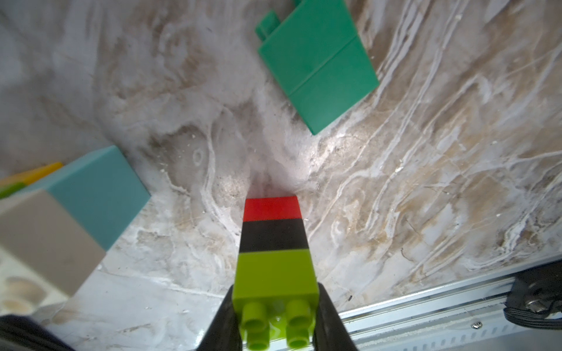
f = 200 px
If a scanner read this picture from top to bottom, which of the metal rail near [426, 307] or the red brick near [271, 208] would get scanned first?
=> the red brick
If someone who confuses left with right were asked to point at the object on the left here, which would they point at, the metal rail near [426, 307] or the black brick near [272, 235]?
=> the metal rail
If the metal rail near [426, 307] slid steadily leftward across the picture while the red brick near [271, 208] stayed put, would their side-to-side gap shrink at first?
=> yes
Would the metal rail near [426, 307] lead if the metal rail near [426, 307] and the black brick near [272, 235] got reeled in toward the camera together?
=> no
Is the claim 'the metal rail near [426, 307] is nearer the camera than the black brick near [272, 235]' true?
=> no
